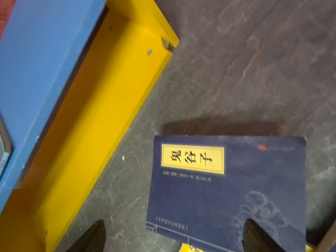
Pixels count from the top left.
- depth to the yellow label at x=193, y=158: 22 cm
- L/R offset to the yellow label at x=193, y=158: right: 3 cm
